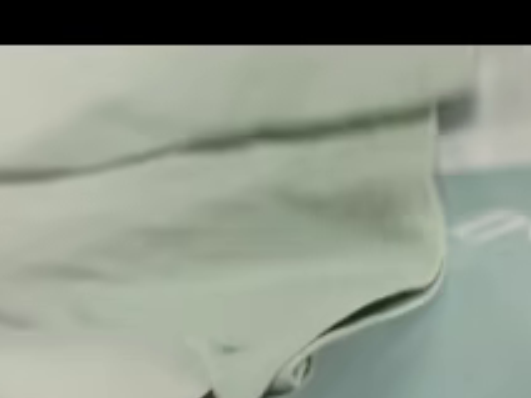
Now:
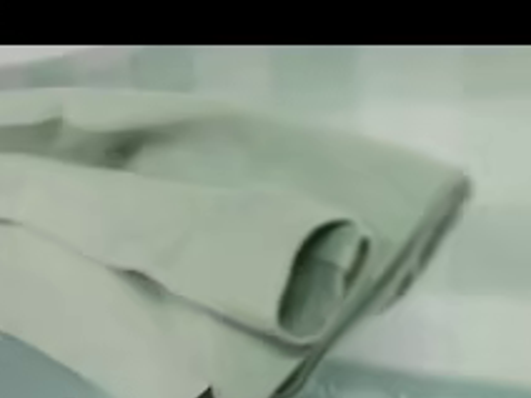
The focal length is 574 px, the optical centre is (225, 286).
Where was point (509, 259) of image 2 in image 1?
out of view
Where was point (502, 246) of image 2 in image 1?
out of view
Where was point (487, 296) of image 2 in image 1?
out of view
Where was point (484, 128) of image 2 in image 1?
out of view
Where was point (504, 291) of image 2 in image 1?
out of view
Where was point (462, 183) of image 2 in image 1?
out of view
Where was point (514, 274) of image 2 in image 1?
out of view
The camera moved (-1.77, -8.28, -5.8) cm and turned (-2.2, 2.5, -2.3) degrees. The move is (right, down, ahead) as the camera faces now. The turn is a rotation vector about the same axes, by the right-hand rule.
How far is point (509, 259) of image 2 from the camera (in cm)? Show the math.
Match in image 1: out of view, so can't triangulate
Depth ≈ 22.5 cm
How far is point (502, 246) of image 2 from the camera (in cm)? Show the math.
Match in image 1: out of view, so can't triangulate
Depth ≈ 22.5 cm
